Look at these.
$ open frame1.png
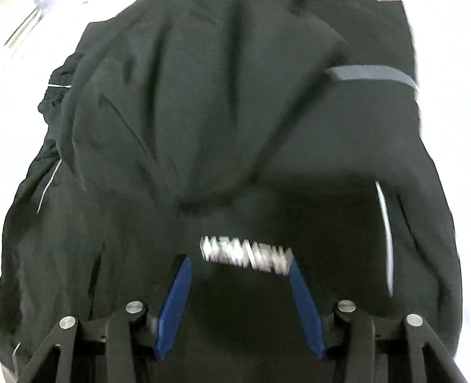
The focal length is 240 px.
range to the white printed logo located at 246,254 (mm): 177
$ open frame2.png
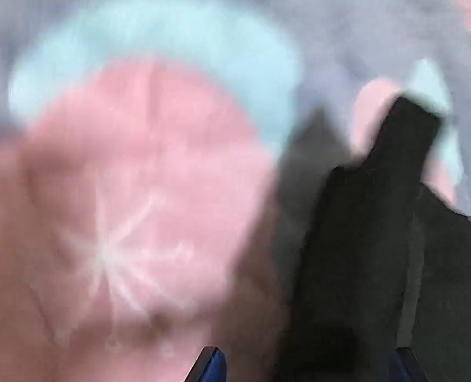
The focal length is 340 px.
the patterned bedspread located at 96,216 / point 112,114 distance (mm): 52
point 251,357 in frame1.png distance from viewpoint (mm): 154
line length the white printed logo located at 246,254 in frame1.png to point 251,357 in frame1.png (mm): 85
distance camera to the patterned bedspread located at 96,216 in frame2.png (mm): 154
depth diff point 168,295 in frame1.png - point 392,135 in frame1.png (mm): -70
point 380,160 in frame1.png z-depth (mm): 155
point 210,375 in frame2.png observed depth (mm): 89
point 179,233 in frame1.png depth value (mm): 197
